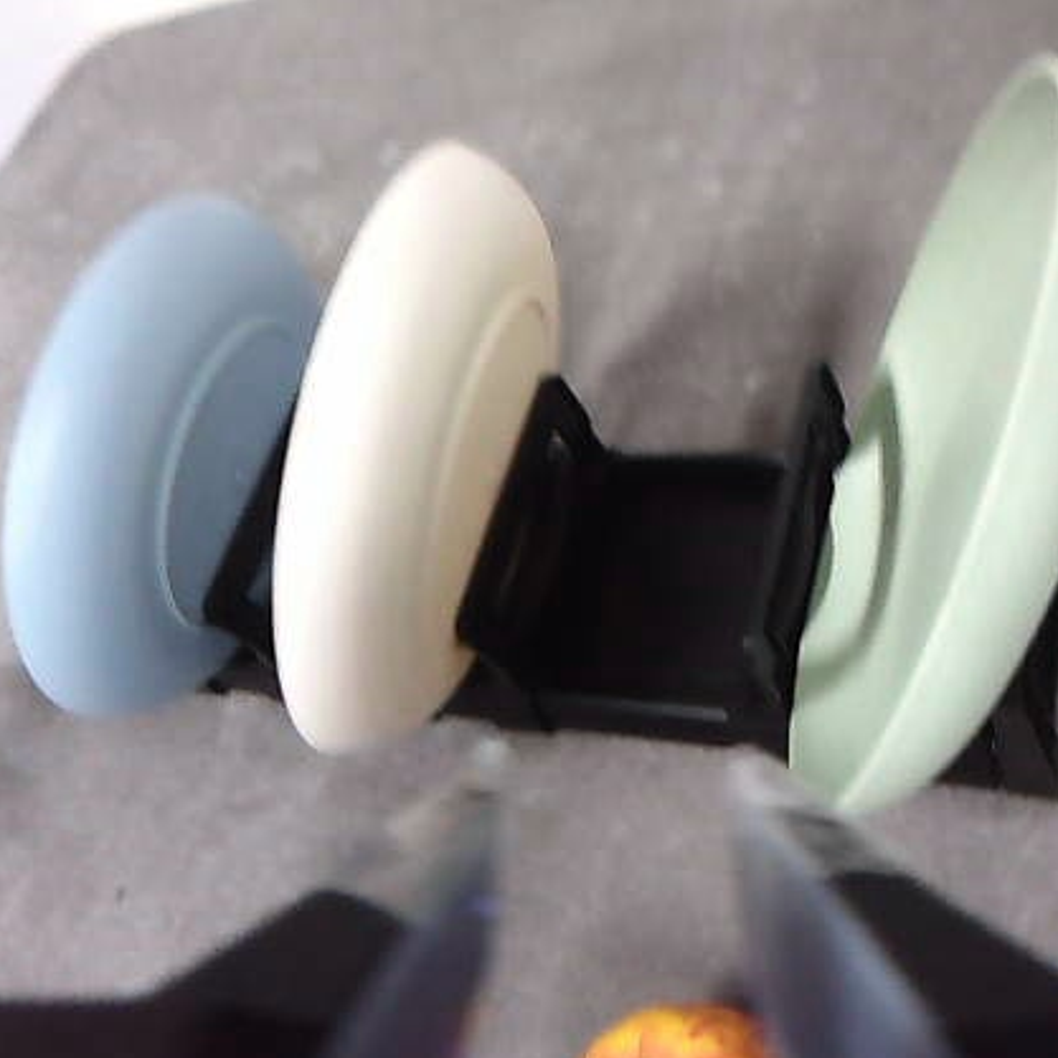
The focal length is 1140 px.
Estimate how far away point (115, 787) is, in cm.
50.4
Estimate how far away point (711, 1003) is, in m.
0.352
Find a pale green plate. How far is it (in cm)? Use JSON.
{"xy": [914, 681], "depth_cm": 21.9}
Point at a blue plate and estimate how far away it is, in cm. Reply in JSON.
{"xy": [171, 369], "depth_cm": 37.3}
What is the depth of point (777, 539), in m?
0.335
